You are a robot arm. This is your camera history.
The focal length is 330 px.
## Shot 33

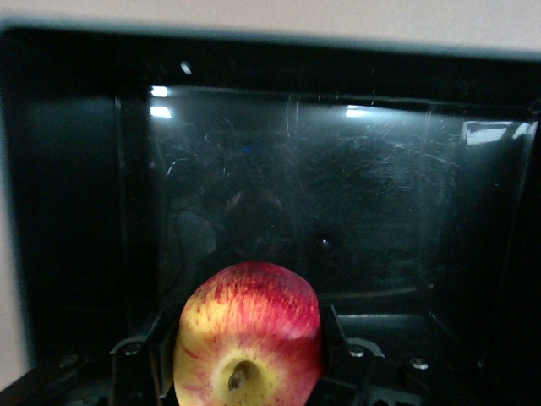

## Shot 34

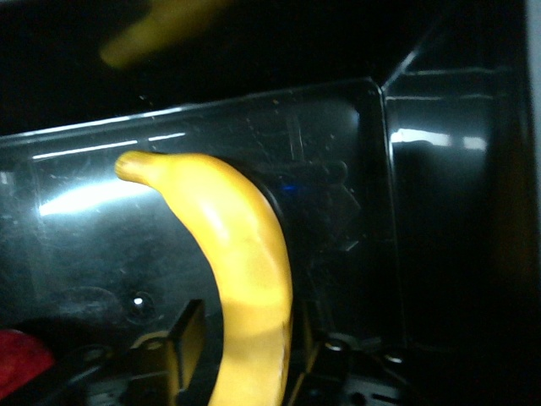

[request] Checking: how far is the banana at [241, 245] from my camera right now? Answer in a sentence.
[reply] The banana at [241, 245] appears at a camera distance of 5.6 inches.
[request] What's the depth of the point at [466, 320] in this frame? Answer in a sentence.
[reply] In this image, the depth of the point at [466, 320] is roughly 4.7 inches.
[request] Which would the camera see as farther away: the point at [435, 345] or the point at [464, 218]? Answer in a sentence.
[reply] Seen from the camera, of the point at [435, 345] and the point at [464, 218] the further one is the point at [435, 345].
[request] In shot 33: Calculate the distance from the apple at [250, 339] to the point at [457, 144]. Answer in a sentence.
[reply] From the apple at [250, 339] to the point at [457, 144] it is 8.2 inches.
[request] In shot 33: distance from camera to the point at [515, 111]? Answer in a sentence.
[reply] From the lens, the point at [515, 111] is about 9.3 inches away.
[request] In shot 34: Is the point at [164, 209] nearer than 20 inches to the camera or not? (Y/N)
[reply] Y
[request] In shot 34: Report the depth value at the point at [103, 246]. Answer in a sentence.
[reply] Along the camera's viewing axis, the point at [103, 246] is 7.5 inches out.
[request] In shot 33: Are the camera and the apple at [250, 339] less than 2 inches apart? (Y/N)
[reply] N
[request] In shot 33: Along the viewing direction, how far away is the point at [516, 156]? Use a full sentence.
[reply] The camera's distance to the point at [516, 156] comes out to 9.6 inches.
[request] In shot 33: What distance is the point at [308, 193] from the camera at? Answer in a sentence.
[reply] The point at [308, 193] appears at a camera distance of 9.5 inches.
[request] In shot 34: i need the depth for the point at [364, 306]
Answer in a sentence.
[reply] The range from the camera to the point at [364, 306] is 7.0 inches.
